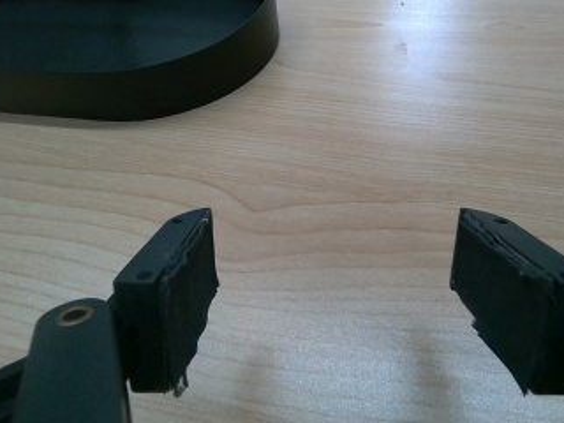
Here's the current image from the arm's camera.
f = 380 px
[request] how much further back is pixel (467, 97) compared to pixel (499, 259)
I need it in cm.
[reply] 11.7cm
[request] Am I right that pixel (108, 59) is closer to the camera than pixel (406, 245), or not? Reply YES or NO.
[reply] NO
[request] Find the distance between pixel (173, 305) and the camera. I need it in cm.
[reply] 7.3cm
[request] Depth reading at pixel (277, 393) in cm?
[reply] 11.8cm
